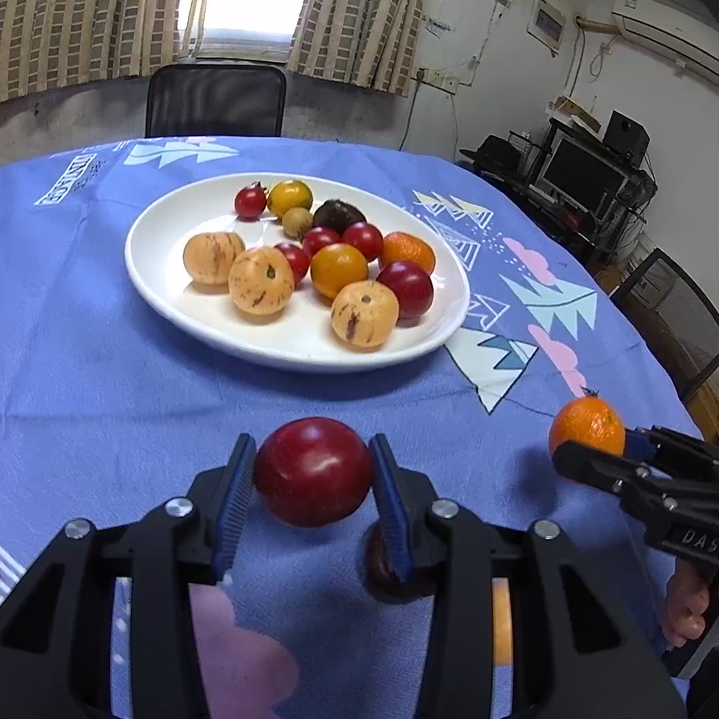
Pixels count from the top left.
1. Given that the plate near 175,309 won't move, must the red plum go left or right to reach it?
Left.
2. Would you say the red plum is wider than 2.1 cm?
Yep.
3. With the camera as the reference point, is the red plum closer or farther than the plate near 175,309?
Closer.
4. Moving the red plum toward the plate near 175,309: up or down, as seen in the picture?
Up.
